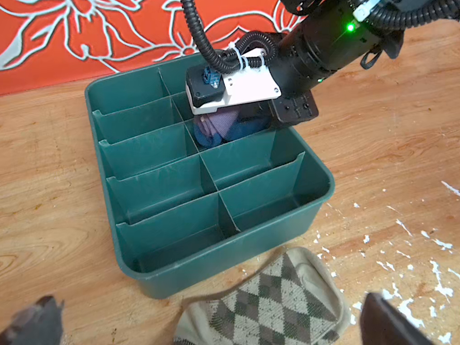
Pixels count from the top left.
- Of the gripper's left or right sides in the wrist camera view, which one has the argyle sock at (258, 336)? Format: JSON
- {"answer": "right"}
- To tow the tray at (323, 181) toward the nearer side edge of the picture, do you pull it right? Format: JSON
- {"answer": "yes"}
